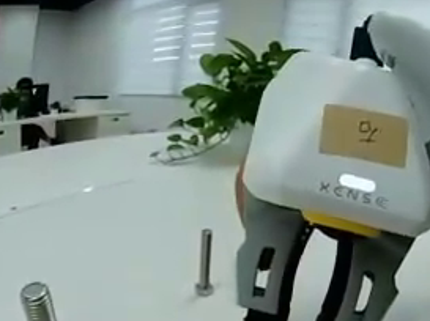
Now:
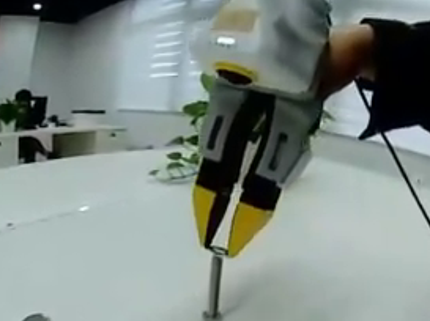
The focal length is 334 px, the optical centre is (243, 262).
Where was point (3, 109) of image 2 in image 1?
[5, 98]
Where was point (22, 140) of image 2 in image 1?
[25, 128]
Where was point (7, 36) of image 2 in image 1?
[6, 26]
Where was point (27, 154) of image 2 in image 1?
[30, 142]
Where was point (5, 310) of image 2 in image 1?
[8, 287]
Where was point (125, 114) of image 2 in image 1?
[127, 98]
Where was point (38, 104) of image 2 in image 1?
[40, 92]
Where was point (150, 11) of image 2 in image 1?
out of view
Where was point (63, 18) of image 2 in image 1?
[63, 5]
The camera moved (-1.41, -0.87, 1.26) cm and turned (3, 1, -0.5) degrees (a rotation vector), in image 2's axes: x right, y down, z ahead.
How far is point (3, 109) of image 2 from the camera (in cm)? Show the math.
Same point in image 1: (5, 98)
Lens distortion: too large to triangulate
Estimated depth ≈ 249.9 cm
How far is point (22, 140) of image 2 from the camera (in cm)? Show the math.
Same point in image 1: (25, 128)
Lens distortion: too large to triangulate
Estimated depth ≈ 264.5 cm
